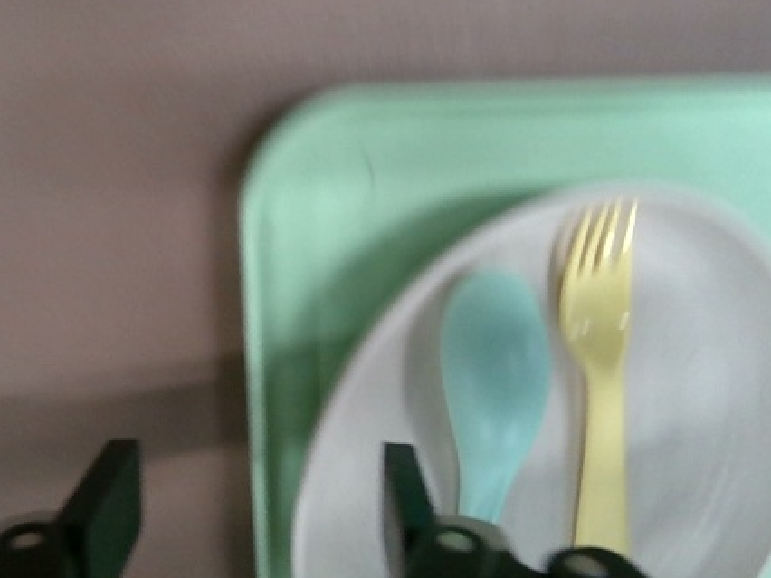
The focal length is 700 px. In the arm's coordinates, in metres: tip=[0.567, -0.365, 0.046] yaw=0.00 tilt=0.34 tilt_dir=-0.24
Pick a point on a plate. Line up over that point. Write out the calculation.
Plate: at (717, 354)
Where the gripper would land: (220, 436)
Offset right in the picture: about 0.172 m
Offset up in the picture: about 0.008 m
Picture right, in the arm's axes = (cos(yaw), sin(yaw)) = (cos(0.00), sin(0.00)) = (1.000, 0.000)
Picture up, in the arm's axes = (-sin(yaw), cos(yaw)) = (0.000, 1.000)
Move = offset right * picture right + offset up * picture up = 0.172 * (1.000, 0.000) + 0.008 * (0.000, 1.000) = (0.172, 0.008) m
Goal = tip + move = (0.567, -0.365) + (0.172, 0.008) = (0.739, -0.357) m
Length of the move = sqrt(0.172^2 + 0.008^2) = 0.172 m
Lined up to begin with (within 0.02 m)? 0.172 >= 0.02, so no
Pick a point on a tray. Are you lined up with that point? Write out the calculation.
Tray: at (375, 176)
Where the gripper would land: (220, 436)
Offset right in the picture: about 0.047 m
Offset up in the picture: about 0.073 m
Picture right, in the arm's axes = (cos(yaw), sin(yaw)) = (cos(0.00), sin(0.00)) = (1.000, 0.000)
Picture up, in the arm's axes = (-sin(yaw), cos(yaw)) = (0.000, 1.000)
Move = offset right * picture right + offset up * picture up = 0.047 * (1.000, 0.000) + 0.073 * (0.000, 1.000) = (0.047, 0.073) m
Goal = tip + move = (0.567, -0.365) + (0.047, 0.073) = (0.614, -0.292) m
Length of the move = sqrt(0.047^2 + 0.073^2) = 0.087 m
Lined up (within 0.02 m)? 0.087 >= 0.02, so no
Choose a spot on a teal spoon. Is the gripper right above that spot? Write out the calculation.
Teal spoon: at (496, 352)
Where the gripper would land: (220, 436)
Offset right in the picture: about 0.084 m
Offset up in the picture: about 0.019 m
Picture right, in the arm's axes = (cos(yaw), sin(yaw)) = (cos(0.00), sin(0.00)) = (1.000, 0.000)
Picture up, in the arm's axes = (-sin(yaw), cos(yaw)) = (0.000, 1.000)
Move = offset right * picture right + offset up * picture up = 0.084 * (1.000, 0.000) + 0.019 * (0.000, 1.000) = (0.084, 0.019) m
Goal = tip + move = (0.567, -0.365) + (0.084, 0.019) = (0.651, -0.346) m
Length of the move = sqrt(0.084^2 + 0.019^2) = 0.086 m
Lined up (within 0.02 m)? 0.086 >= 0.02, so no
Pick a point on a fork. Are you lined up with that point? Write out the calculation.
Fork: at (596, 272)
Where the gripper would land: (220, 436)
Offset right in the picture: about 0.119 m
Offset up in the picture: about 0.041 m
Picture right, in the arm's axes = (cos(yaw), sin(yaw)) = (cos(0.00), sin(0.00)) = (1.000, 0.000)
Picture up, in the arm's axes = (-sin(yaw), cos(yaw)) = (0.000, 1.000)
Move = offset right * picture right + offset up * picture up = 0.119 * (1.000, 0.000) + 0.041 * (0.000, 1.000) = (0.119, 0.041) m
Goal = tip + move = (0.567, -0.365) + (0.119, 0.041) = (0.686, -0.324) m
Length of the move = sqrt(0.119^2 + 0.041^2) = 0.126 m
Lined up (within 0.02 m)? 0.126 >= 0.02, so no
